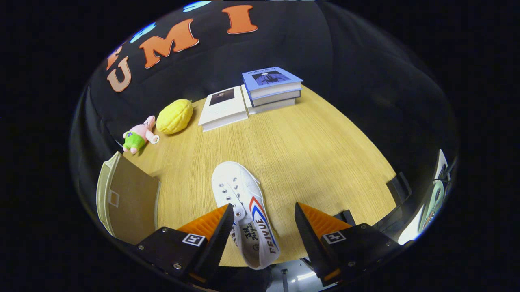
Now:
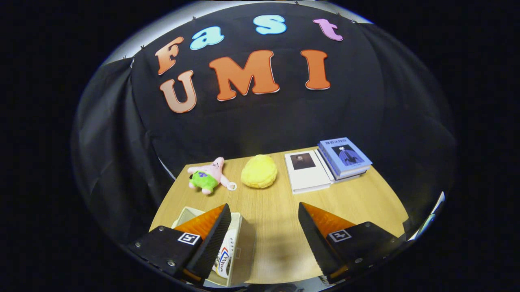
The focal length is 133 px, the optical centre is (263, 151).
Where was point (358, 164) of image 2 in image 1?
[280, 82]
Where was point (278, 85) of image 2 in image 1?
[197, 39]
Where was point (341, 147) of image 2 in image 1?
[265, 73]
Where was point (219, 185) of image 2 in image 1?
[147, 141]
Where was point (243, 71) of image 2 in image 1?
[165, 39]
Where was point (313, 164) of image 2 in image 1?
[232, 97]
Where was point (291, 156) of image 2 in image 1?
[213, 95]
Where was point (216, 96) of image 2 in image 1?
[144, 66]
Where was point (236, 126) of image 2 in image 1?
[164, 84]
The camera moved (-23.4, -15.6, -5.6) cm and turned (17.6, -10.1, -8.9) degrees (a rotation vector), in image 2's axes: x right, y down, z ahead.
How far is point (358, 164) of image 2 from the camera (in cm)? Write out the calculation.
Same point in image 1: (280, 82)
Lens distortion: too large to triangulate
Depth ~ 41.5 cm
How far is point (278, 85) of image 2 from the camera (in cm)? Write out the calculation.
Same point in image 1: (197, 39)
Lens distortion: too large to triangulate
Depth ~ 62.9 cm
